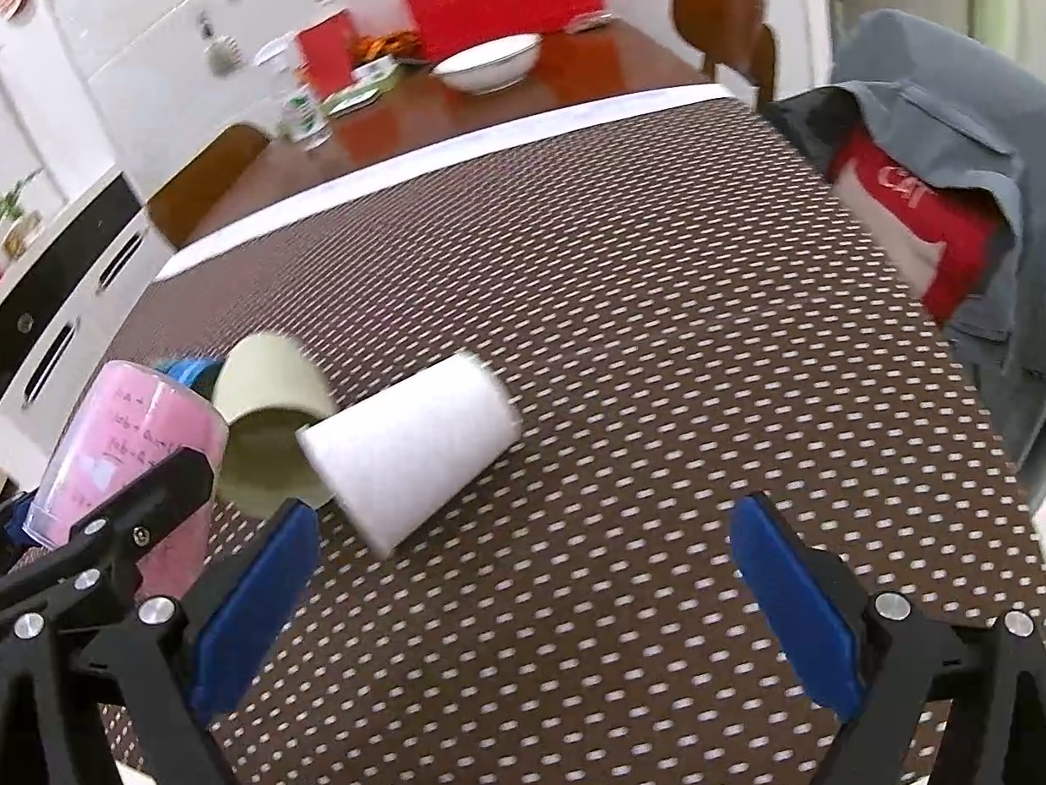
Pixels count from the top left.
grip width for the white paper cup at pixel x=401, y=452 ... 5.8 cm
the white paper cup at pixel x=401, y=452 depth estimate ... 21.6 cm
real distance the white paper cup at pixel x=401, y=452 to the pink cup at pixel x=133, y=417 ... 11.5 cm
